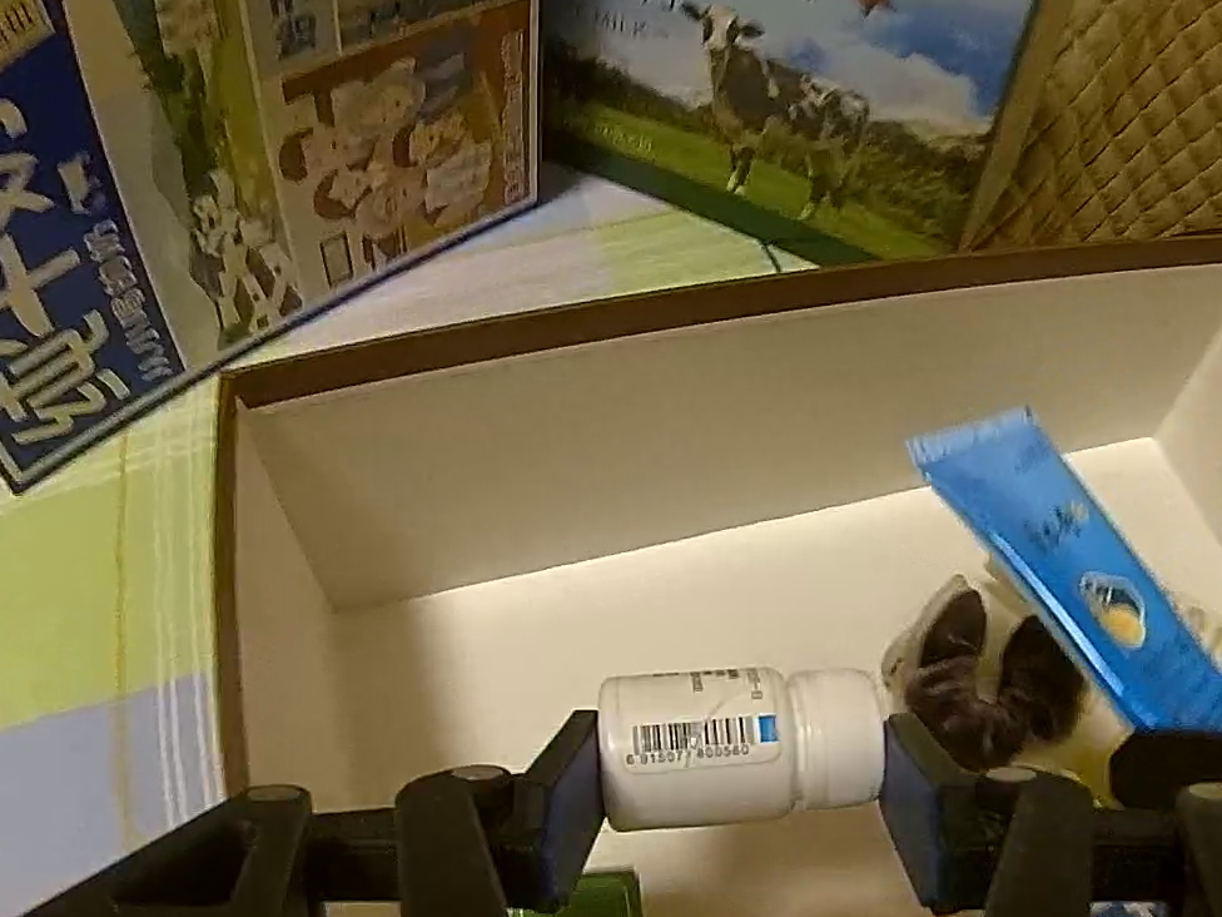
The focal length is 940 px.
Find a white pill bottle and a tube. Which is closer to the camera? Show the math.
White pill bottle: pixel (739, 746), depth ≈ 14.6 cm
Tube: pixel (1082, 578), depth ≈ 17.8 cm
Compare the depths: 14.6 < 17.8
Closer: white pill bottle
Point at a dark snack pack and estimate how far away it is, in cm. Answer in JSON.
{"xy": [978, 674], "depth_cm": 27.3}
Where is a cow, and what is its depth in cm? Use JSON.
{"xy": [780, 104], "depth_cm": 36.7}
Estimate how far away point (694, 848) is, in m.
0.263
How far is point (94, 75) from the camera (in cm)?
21.9
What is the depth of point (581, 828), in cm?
12.7
